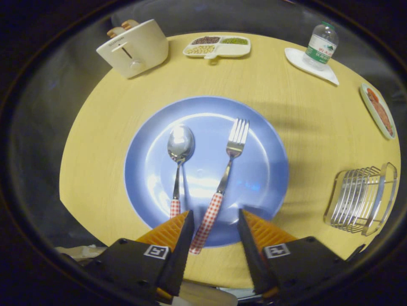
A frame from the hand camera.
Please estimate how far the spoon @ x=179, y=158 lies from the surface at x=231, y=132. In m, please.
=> Around 0.079 metres
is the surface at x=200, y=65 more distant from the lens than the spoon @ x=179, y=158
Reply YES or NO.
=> YES
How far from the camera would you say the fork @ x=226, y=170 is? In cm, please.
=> Around 16.9 centimetres
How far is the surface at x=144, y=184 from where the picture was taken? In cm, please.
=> Around 17.9 centimetres
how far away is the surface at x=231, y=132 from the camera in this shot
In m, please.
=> Around 0.181 metres
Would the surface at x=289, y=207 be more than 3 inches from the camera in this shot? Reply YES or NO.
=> YES
